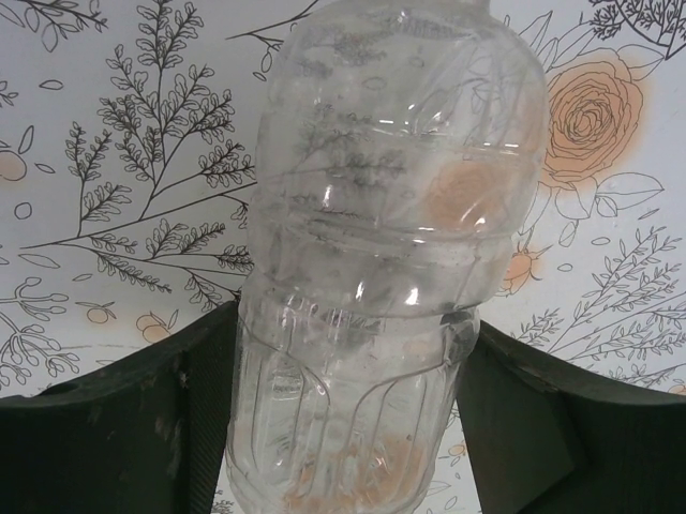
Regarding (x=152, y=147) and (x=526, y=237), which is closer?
(x=152, y=147)

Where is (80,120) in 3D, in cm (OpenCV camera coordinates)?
(-7.2, -3.8, 11.5)

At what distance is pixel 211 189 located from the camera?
129 mm

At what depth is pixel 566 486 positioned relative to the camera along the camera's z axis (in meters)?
0.068

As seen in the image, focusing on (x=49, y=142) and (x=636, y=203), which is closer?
(x=49, y=142)

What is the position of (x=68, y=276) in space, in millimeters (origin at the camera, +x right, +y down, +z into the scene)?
(-90, 6, 138)

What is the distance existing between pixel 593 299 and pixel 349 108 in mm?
131

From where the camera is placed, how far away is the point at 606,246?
15.8 cm

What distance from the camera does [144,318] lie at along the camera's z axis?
0.149 meters

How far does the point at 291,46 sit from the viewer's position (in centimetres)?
11.2

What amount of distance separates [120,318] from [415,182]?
0.112m

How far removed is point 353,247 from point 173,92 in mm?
66

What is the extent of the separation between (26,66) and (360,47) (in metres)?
0.087

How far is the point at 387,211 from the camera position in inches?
4.38

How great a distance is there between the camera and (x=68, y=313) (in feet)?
0.474

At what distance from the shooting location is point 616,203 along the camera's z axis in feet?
0.490

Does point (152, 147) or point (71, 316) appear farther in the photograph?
point (71, 316)
